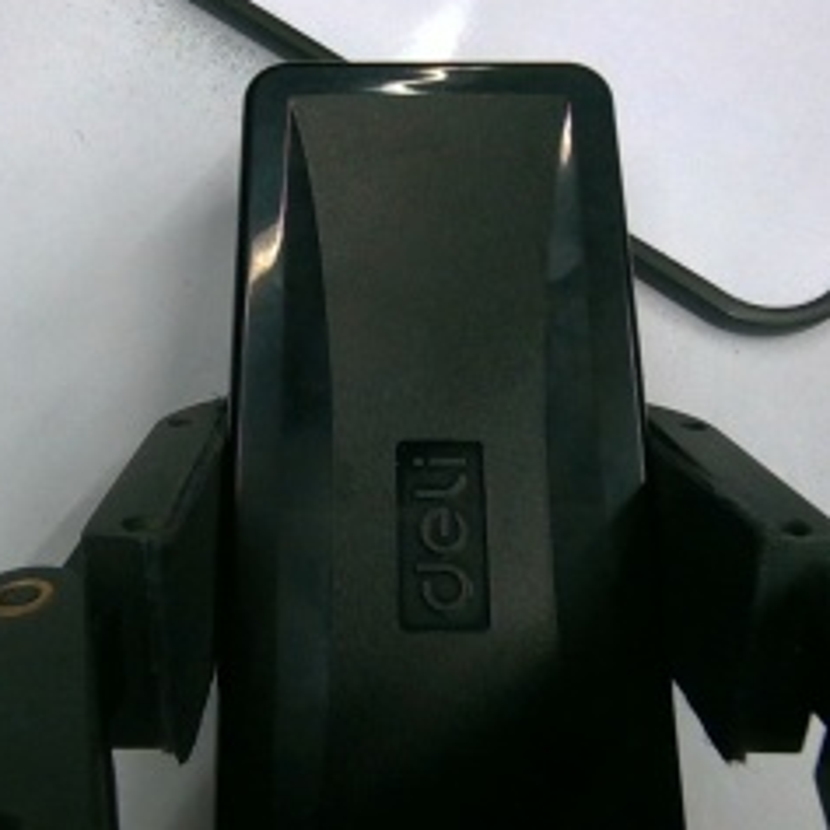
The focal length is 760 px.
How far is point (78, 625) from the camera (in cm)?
6.0
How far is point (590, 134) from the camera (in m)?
0.087
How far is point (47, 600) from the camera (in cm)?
6.3
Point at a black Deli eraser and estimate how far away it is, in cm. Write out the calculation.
Location: (439, 674)
Endpoints: (236, 446), (639, 446)
Size in the image = 639 - 236 = 403 px
Real size ≈ 4.2 cm
Distance = focal length × real size / size in the image = 760 × 4.2 / 403 = 7.9 cm
